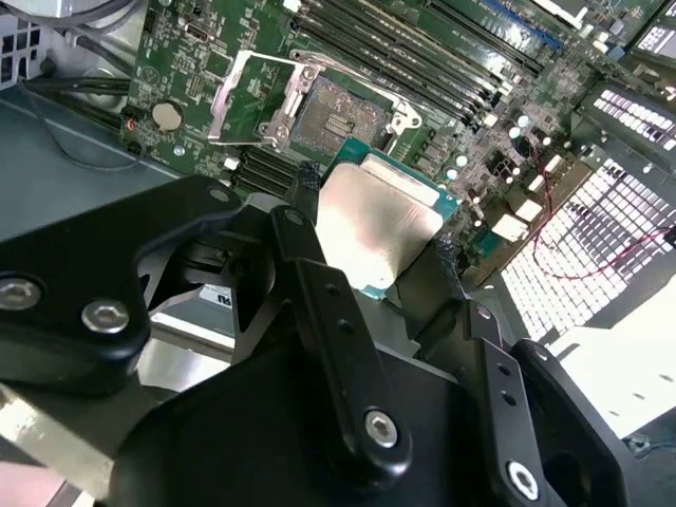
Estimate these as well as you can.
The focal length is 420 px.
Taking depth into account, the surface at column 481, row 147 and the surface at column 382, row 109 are eight centimetres apart.
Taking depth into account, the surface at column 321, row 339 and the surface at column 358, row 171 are eight centimetres apart.
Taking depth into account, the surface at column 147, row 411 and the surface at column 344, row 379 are three centimetres apart.
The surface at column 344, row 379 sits seven centimetres from the camera.
